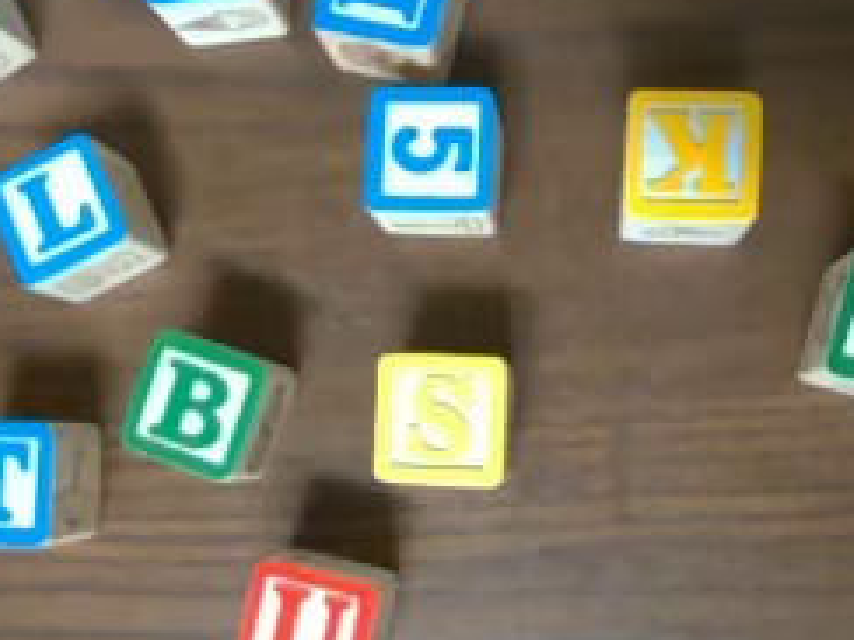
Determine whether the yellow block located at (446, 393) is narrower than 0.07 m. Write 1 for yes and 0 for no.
1

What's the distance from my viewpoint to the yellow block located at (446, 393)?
~0.263 m.

